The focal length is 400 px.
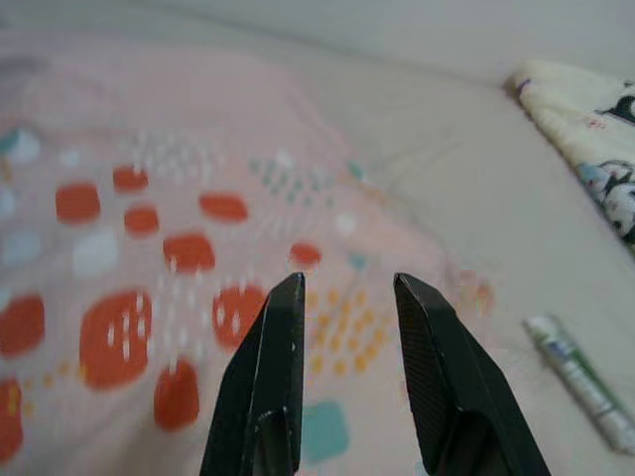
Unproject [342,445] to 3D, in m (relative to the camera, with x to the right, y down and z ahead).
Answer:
(0.012, 0.102, 0.190)

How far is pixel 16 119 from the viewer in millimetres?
309

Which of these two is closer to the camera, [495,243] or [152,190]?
[152,190]

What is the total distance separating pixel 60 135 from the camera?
0.291 m

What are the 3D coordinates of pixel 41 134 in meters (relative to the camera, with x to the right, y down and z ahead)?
(-0.203, -0.071, 0.292)

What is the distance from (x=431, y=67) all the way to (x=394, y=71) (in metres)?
0.106

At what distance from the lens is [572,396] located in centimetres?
41.0

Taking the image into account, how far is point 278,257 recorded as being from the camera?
0.813 feet

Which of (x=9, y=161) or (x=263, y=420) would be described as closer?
(x=263, y=420)

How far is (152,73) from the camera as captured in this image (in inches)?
14.95

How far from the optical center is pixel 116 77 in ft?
1.176

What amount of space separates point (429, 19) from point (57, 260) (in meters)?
0.871

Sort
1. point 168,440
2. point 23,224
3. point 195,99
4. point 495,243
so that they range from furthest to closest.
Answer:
point 495,243, point 195,99, point 23,224, point 168,440

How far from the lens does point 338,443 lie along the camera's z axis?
0.190 m

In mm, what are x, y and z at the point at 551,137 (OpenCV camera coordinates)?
(487, -198, 836)

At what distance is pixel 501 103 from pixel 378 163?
1.507 ft

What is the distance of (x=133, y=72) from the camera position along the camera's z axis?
0.372 m

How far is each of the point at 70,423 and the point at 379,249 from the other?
204 mm

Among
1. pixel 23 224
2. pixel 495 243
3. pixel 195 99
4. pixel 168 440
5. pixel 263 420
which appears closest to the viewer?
pixel 263 420

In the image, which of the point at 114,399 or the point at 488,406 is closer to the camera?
the point at 488,406

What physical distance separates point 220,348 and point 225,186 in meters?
0.122

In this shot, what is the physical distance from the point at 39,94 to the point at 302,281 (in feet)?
1.114

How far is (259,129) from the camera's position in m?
0.361
